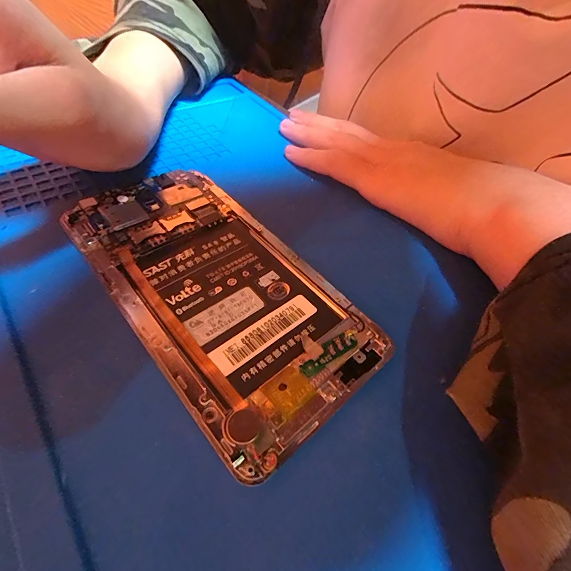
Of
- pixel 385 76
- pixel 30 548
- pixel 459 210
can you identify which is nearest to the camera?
pixel 30 548

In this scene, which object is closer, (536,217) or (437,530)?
(437,530)

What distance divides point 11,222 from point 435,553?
202 millimetres

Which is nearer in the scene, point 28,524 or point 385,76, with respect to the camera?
point 28,524

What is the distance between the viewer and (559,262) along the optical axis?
0.098 m

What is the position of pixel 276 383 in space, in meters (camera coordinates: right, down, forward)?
(-0.003, 0.032, 0.102)

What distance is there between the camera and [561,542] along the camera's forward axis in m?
0.060

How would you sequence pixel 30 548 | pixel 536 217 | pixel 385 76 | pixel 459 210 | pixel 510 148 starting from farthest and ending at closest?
1. pixel 385 76
2. pixel 510 148
3. pixel 459 210
4. pixel 536 217
5. pixel 30 548

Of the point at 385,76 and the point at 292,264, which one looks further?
the point at 385,76

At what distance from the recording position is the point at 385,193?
0.541 feet

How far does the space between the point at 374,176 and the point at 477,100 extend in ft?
0.223

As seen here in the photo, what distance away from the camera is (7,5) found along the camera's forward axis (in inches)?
3.68

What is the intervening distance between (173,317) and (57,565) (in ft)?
0.230

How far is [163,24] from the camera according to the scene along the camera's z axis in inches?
8.13

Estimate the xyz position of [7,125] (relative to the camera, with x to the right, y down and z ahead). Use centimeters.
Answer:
(-8.0, -4.6, 9.4)

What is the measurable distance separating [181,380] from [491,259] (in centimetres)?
13.0

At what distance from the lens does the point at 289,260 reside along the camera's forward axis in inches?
5.39

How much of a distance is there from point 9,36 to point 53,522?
136 mm

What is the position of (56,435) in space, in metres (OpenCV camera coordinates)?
(-0.067, 0.044, 0.093)

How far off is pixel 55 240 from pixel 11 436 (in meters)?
0.084

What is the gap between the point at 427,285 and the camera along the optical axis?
0.142 m

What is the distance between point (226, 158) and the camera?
194mm

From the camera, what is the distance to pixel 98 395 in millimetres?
101
